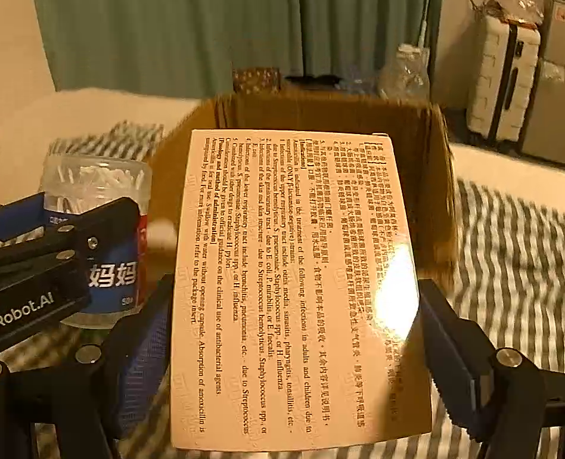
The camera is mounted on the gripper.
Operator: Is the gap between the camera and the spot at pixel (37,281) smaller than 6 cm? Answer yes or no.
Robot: No.
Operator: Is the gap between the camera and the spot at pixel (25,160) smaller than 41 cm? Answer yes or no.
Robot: No.
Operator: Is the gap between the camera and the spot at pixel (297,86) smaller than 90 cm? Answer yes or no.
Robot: No.
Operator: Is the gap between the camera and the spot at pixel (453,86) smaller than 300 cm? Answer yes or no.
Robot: Yes.
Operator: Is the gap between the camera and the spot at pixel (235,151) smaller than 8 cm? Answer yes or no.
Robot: No.
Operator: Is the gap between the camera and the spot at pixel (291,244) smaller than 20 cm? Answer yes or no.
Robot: Yes.
